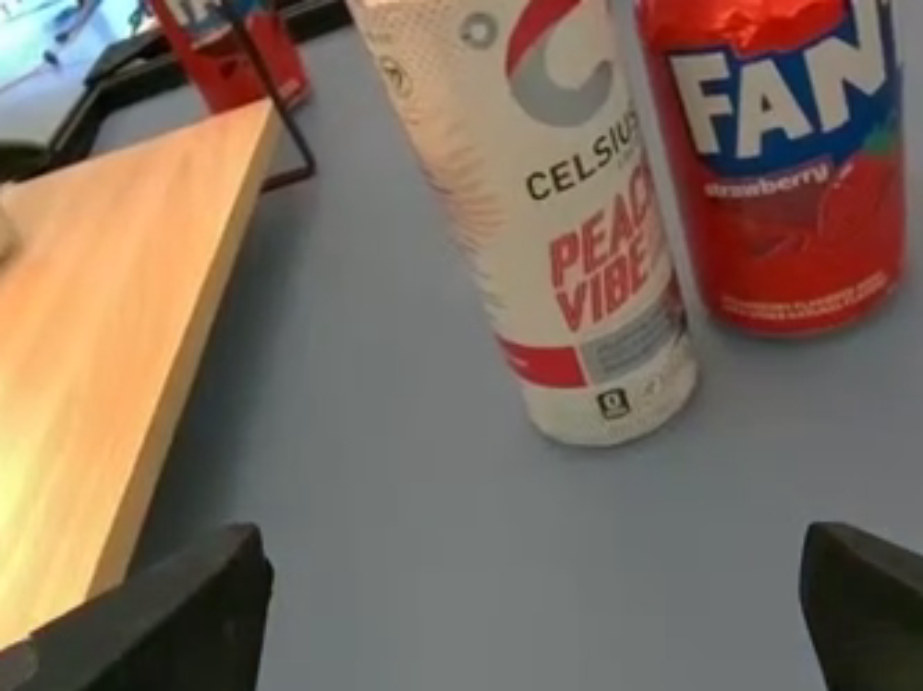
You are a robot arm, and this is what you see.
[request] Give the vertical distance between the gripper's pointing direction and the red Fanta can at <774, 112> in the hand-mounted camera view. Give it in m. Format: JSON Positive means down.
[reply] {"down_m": -0.050}
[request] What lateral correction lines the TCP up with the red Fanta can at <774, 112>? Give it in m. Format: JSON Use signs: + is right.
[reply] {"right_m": 0.075}
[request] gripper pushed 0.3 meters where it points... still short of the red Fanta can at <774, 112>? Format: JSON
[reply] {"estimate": false}
